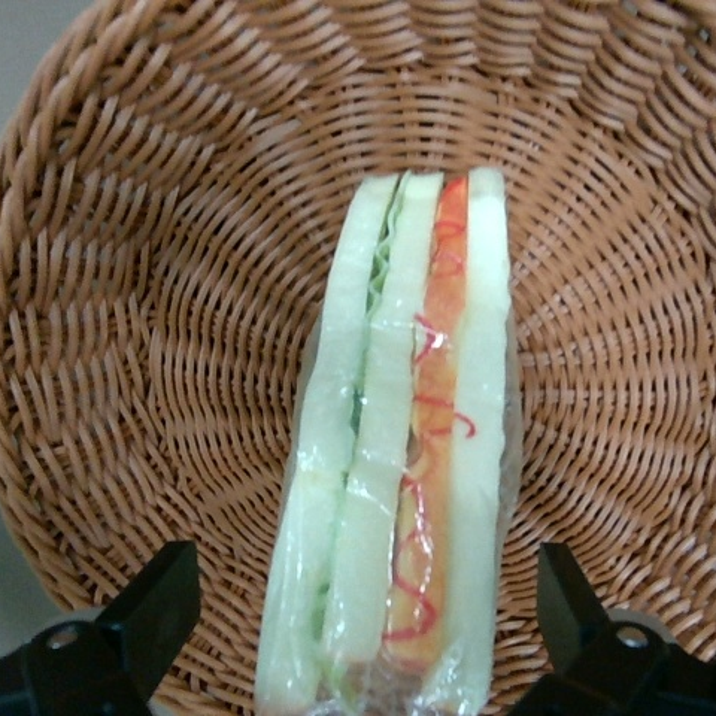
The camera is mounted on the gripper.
I'm trying to aim at the sandwich at <412, 416> — tell me the sideways and up/down shift. (in cm) Positive means right and down.

[+1.1, -4.4]

Find: distance between gripper tips and the basket at <130, 300>. (in cm)

13.5

